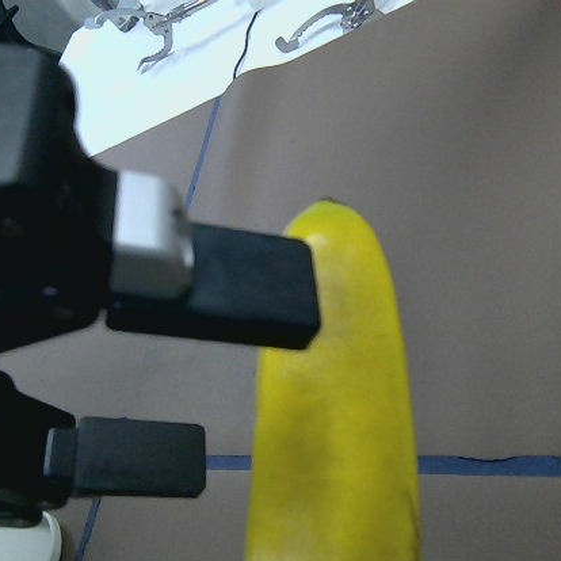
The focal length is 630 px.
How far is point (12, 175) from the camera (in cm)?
8.0
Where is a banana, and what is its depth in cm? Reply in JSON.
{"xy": [334, 507], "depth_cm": 11.8}
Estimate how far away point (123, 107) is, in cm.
107.0
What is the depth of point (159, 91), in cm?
100.9
